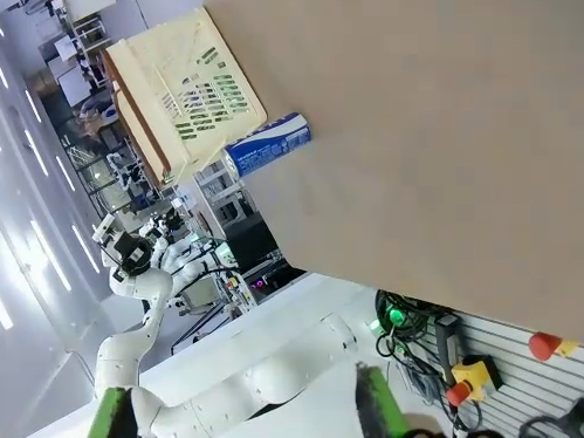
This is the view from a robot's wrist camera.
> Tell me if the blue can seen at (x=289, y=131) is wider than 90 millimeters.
No
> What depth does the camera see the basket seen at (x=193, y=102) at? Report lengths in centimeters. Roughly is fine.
About 68 centimeters
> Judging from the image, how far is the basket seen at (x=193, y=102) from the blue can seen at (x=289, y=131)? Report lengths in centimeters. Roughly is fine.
About 20 centimeters
